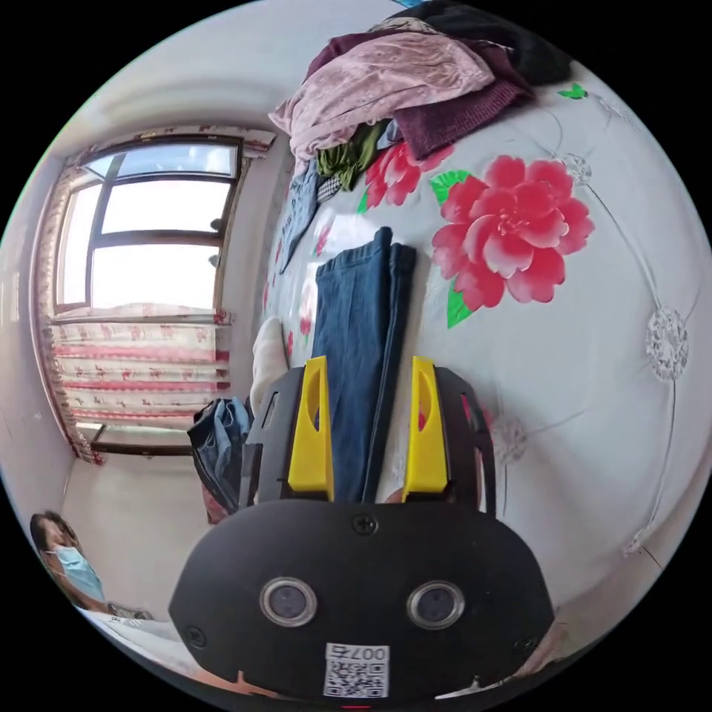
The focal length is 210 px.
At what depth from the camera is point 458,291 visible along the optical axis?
15.6 cm

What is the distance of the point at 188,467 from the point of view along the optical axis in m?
1.797

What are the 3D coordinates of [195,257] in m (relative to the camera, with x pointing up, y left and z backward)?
(0.975, 1.508, -1.441)

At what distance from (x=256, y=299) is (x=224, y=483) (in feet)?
4.986

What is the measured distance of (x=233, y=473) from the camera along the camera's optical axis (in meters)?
0.601

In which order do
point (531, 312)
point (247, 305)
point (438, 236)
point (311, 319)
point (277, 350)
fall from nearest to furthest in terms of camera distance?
point (531, 312), point (438, 236), point (311, 319), point (277, 350), point (247, 305)

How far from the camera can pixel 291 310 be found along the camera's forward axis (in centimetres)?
65.7

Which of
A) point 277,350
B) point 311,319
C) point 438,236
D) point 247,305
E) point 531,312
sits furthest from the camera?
point 247,305

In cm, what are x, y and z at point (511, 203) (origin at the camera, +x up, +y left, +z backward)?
(12.1, -11.7, -10.4)

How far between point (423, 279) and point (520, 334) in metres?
0.108

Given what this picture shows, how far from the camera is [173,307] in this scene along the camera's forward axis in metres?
1.376

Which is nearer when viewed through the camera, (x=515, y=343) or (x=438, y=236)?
(x=515, y=343)

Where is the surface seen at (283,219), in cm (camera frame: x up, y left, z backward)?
(85.2, 44.2, -102.9)

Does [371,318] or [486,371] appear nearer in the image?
[486,371]

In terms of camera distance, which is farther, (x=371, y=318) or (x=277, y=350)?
(x=277, y=350)

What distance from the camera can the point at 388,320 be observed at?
0.703ft

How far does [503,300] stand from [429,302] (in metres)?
0.071

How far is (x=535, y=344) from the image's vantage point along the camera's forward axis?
104mm

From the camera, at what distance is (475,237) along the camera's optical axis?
138 mm

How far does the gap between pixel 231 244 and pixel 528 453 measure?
198.8cm

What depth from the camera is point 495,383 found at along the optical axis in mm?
129

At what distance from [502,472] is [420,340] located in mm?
134

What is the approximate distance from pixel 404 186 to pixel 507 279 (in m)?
0.190
